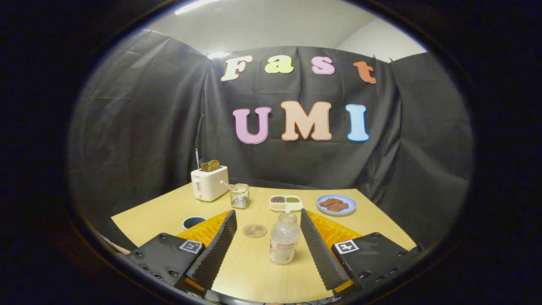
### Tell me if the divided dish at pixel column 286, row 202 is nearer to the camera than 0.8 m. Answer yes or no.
yes

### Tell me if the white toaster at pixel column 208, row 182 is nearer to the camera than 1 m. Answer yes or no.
yes

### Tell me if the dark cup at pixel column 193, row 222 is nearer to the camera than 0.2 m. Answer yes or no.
no

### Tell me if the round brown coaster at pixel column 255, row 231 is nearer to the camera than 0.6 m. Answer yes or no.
yes

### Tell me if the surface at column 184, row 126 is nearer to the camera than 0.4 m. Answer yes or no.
no

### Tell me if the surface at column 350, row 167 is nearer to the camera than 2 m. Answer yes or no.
yes

